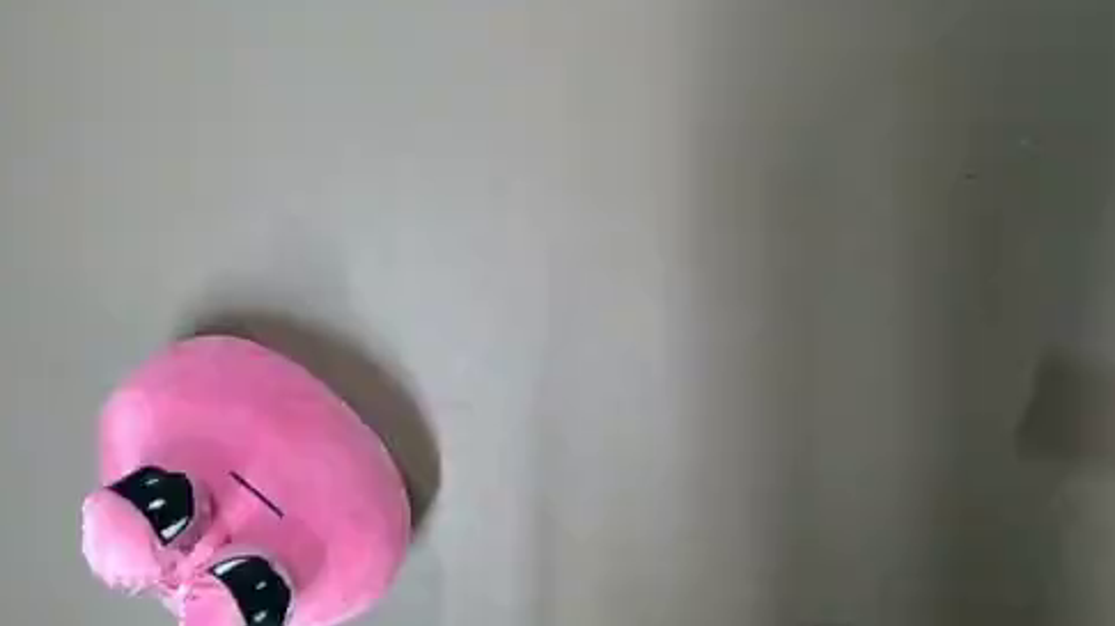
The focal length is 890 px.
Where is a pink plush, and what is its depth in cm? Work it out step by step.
Position in the image: (281, 478)
Endpoints: (108, 401), (370, 604)
Span in the image = √((370 − 108)² + (604 − 401)²) = 331 px
Actual span ≈ 19.2 cm
Depth = focal length × actual span / span in the image = 890 × 19.2 / 331 = 51.6 cm
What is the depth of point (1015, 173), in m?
0.571
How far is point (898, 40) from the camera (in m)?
0.554
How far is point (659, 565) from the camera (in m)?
0.624
